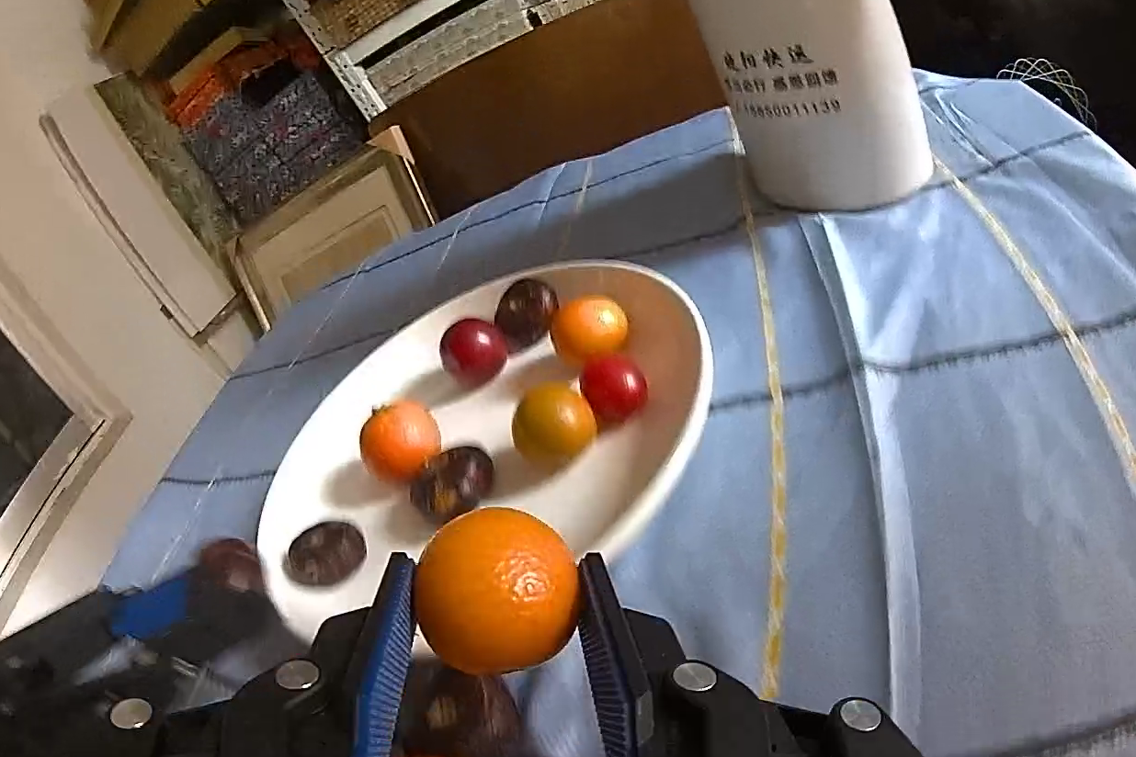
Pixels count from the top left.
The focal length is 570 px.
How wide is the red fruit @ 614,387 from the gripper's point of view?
Around 1.1 inches across.
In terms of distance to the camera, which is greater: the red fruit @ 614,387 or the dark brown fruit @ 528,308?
Farther: the dark brown fruit
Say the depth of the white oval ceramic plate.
About 9.2 inches.
